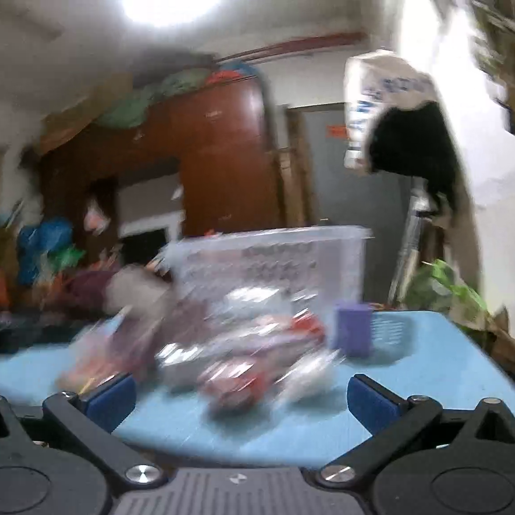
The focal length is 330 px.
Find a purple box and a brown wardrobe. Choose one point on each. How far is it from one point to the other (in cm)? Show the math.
Purple box: pixel (354, 316), depth ≈ 30.3 cm
Brown wardrobe: pixel (215, 131), depth ≈ 253.8 cm
Offset in the image plane ≈ 144.8 cm
Depth offset = 253.8 - 30.3 = 223.5 cm
Straight-line distance = √(offset in the image plane² + depth offset²) = √(144.8² + 223.5²) = 266.3 cm
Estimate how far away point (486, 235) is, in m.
0.927
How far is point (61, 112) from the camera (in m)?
3.052
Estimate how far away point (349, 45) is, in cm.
244.3
